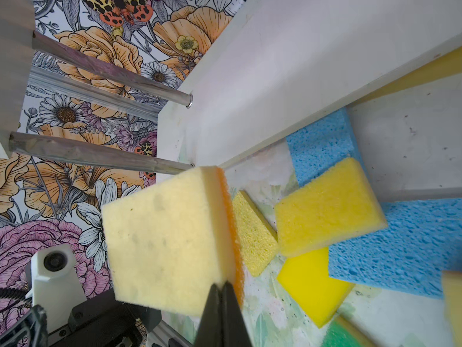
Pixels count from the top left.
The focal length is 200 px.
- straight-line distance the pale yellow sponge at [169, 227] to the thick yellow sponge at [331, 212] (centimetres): 17
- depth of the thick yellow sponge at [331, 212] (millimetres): 203
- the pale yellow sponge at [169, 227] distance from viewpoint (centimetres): 11
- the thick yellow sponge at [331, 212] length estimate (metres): 0.11
